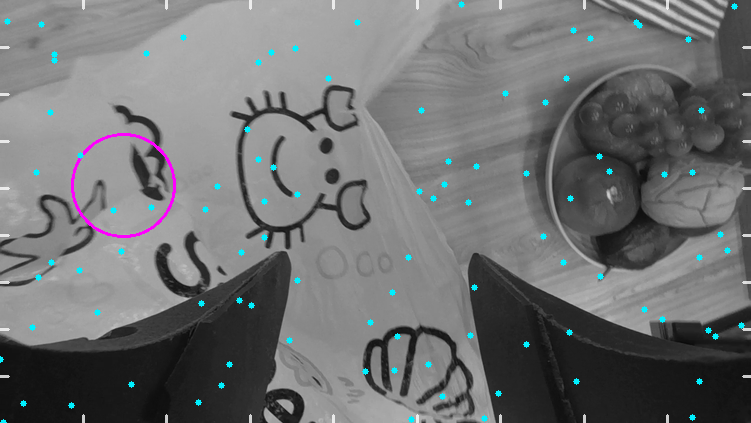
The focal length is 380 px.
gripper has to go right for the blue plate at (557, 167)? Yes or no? yes
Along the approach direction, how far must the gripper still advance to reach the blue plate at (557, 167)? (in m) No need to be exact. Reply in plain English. About 0.19 metres along the axis.
